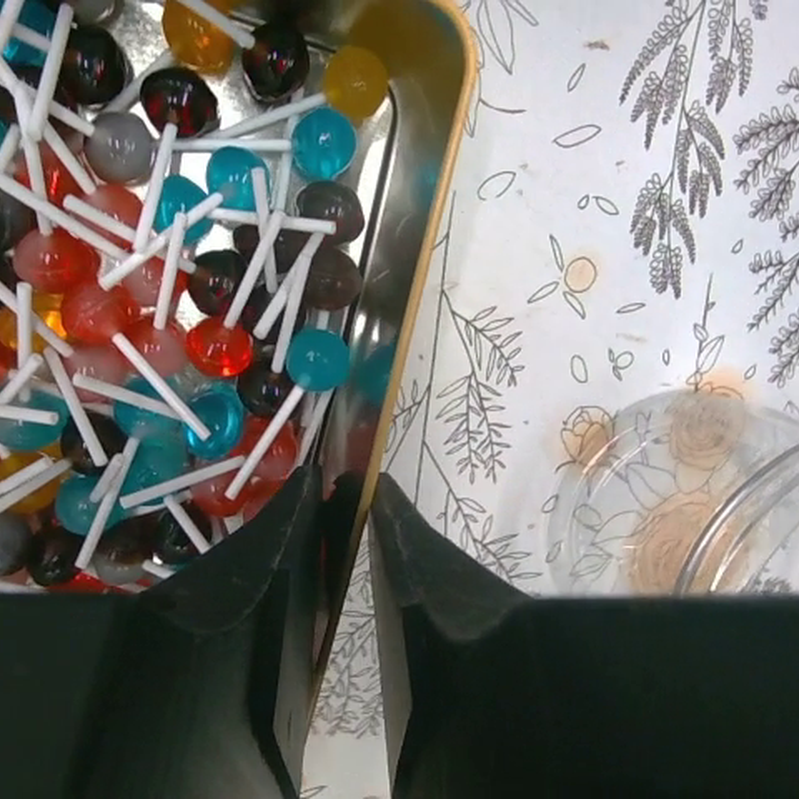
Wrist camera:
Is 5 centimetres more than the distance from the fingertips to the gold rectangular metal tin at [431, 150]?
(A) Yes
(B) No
(B) No

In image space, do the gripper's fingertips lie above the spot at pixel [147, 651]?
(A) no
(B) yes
(B) yes

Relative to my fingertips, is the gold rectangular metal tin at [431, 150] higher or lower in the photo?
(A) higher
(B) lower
(A) higher

